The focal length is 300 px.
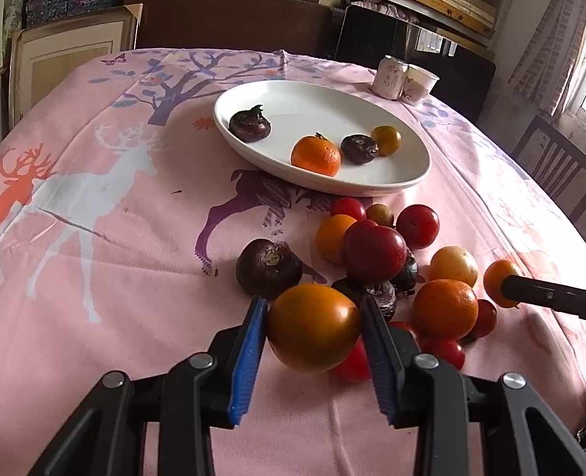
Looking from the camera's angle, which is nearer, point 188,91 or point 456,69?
point 188,91

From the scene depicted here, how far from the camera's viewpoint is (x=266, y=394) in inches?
5.71

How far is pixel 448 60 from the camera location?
1180 millimetres

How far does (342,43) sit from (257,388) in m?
1.322

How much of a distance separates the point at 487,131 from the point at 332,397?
184.5 centimetres

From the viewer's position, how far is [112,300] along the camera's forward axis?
0.161 m

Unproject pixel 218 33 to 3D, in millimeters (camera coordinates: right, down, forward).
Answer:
(-328, -847, 1008)

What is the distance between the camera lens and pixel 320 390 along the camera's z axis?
0.151 meters

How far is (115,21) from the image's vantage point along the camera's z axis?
798mm

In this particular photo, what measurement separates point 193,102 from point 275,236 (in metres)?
0.264

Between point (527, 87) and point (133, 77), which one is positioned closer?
point (133, 77)

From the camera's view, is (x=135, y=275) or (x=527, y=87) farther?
(x=527, y=87)

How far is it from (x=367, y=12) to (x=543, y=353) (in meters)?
1.346

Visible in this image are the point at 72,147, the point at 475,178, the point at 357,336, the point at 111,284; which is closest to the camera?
the point at 357,336

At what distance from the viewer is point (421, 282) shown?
0.731ft

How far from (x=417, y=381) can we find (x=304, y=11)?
1.381 m

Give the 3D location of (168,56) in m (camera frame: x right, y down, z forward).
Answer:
(-0.271, -0.381, 0.509)

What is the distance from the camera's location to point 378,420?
0.458ft

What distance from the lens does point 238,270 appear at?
18.5 centimetres

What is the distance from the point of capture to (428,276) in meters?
0.226

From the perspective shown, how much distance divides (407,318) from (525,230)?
27.4 cm

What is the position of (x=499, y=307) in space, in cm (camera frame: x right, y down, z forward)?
(18.0, 6.3, 21.1)

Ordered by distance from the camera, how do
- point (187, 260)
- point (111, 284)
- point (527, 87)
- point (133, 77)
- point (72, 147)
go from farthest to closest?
point (527, 87) > point (133, 77) > point (72, 147) > point (187, 260) > point (111, 284)
